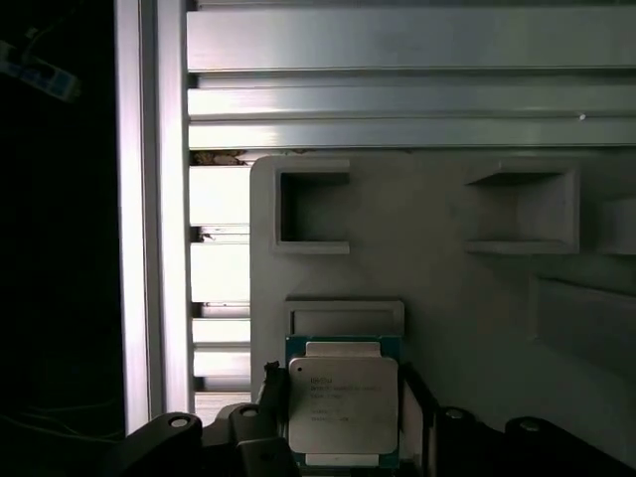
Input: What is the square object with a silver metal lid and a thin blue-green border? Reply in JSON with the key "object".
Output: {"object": "computer processor (CPU)"}
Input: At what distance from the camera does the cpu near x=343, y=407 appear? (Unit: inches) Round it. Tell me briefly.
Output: From the lens, the cpu near x=343, y=407 is about 6in away.
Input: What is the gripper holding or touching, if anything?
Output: The gripper appears to be holding a CPU between its black fingers.
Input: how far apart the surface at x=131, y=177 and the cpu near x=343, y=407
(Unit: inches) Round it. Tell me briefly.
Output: The vector from the surface at x=131, y=177 to the cpu near x=343, y=407 has a length of 6in.
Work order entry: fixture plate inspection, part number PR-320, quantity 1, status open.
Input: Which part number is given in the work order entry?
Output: The part number in the work order entry is PR-320.
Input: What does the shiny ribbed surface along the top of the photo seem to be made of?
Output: It seems to be made of metal, probably aluminium.
